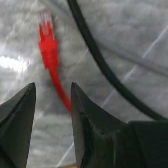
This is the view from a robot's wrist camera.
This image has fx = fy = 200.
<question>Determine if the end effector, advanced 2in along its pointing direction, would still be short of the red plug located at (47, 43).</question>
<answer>no</answer>
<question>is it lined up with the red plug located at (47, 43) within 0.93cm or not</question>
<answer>no</answer>
